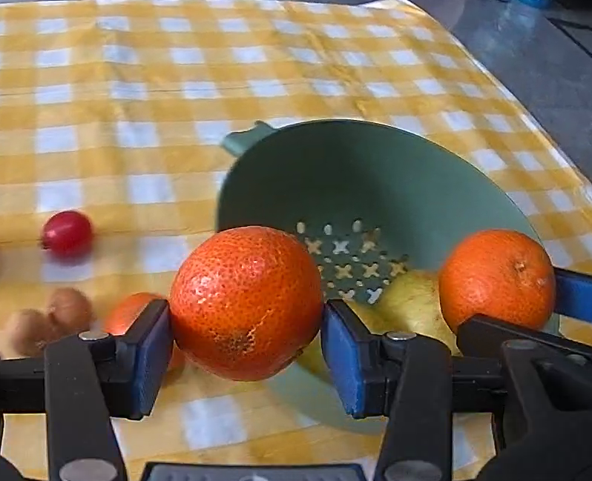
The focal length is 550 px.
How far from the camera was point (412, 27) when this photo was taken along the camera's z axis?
64.9cm

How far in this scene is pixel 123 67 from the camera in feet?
1.476

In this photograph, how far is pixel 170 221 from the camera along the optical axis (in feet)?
1.171

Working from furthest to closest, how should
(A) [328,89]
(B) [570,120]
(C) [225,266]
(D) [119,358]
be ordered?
(B) [570,120] > (A) [328,89] > (C) [225,266] > (D) [119,358]

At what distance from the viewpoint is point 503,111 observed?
580mm

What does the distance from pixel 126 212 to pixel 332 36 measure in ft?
1.136

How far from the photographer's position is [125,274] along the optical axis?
1.049 feet

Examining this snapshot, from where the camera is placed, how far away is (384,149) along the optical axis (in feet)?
1.165

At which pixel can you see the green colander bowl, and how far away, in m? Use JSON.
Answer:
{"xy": [369, 161], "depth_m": 0.360}

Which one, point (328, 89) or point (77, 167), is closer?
point (77, 167)

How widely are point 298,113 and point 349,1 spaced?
1364 millimetres

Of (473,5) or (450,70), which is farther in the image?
(473,5)

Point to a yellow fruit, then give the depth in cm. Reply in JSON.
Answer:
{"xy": [414, 312], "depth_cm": 29.1}

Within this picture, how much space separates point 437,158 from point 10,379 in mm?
310

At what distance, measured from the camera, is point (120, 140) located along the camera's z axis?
0.390 m

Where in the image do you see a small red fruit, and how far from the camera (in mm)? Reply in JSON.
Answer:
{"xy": [67, 232], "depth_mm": 304}

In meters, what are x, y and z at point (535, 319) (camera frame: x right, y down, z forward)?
(0.082, 0.028, 0.176)

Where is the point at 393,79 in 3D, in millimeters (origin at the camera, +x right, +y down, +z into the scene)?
(103, -164, 551)

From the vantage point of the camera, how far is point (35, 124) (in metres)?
0.378

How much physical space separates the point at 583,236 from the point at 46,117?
475 mm
